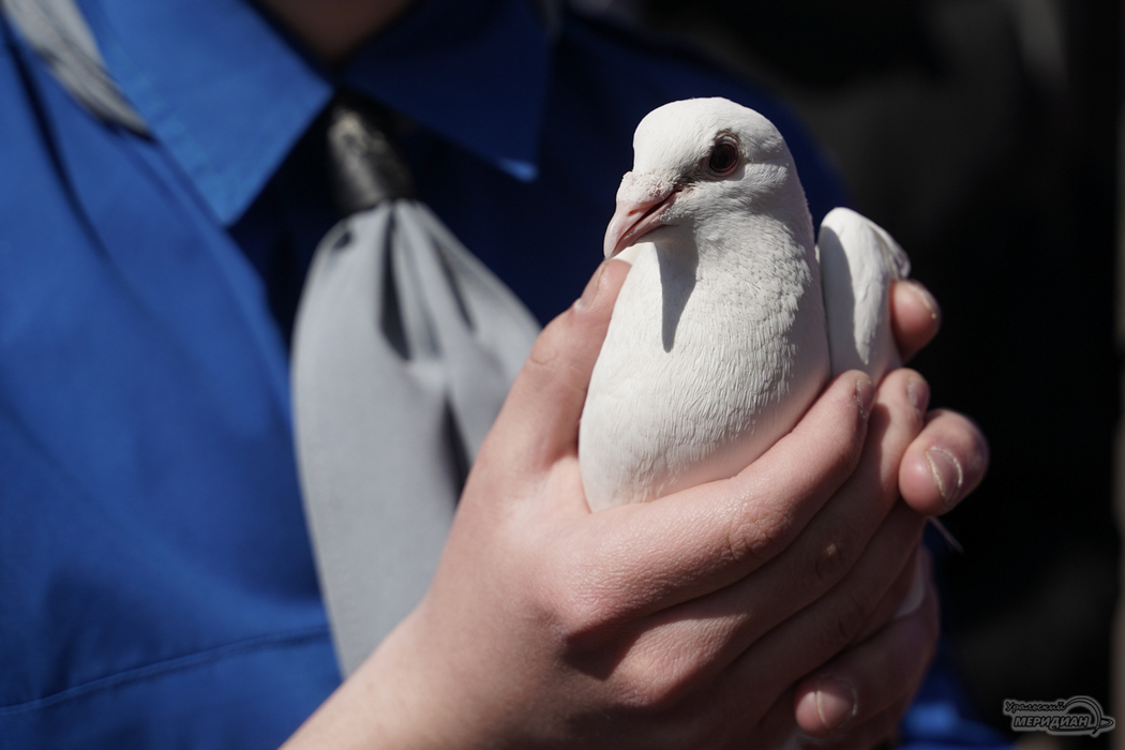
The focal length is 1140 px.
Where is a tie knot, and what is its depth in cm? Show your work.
Position in the image: (363, 156)
Edge pixels: (346, 94), (376, 205)
Span in pixels = √((376 − 346)² + (205 − 94)²) = 115 px
True span ≈ 3.7 cm
Depth = focal length × true span ÷ span in pixels = 1140 × 3.7 ÷ 115 = 36.7 cm
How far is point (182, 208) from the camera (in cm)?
37.1
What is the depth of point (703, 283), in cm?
25.9
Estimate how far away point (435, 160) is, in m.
0.422
